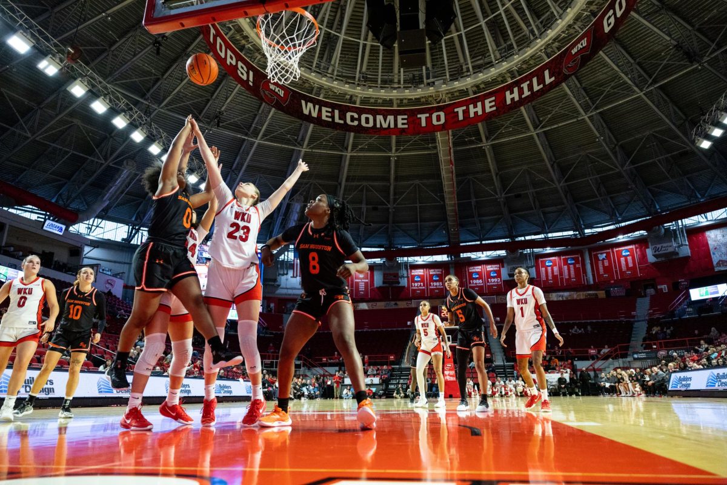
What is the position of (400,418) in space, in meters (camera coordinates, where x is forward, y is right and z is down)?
(5.04, 0.41, 1.97)

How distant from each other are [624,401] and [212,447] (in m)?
10.6

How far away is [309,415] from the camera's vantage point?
6.07 metres

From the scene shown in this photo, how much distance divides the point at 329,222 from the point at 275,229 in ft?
78.4

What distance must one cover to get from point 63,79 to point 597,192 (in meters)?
26.9

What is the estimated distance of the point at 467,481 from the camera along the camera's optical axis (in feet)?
4.92

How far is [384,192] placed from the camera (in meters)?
28.3

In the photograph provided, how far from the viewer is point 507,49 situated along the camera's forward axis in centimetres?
1892

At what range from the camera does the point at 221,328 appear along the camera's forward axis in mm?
4070

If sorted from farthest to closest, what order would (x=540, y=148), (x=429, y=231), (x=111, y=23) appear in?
(x=429, y=231) → (x=540, y=148) → (x=111, y=23)

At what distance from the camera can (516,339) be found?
7.04m

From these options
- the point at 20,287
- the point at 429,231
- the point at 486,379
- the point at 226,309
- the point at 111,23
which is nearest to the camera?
the point at 226,309

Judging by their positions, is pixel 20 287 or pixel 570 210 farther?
pixel 570 210

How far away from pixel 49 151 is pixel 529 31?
73.8ft

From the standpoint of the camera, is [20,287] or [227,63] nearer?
[20,287]

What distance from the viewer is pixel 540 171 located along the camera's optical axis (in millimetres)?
25891

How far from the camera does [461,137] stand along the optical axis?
913 inches

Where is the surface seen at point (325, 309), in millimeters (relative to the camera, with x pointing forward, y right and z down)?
(3908, -335, 583)

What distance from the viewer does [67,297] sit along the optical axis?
240 inches

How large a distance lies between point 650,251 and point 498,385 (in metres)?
18.2

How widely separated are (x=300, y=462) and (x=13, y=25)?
17469 mm

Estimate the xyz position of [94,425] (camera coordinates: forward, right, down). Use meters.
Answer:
(4.07, -2.44, 1.66)
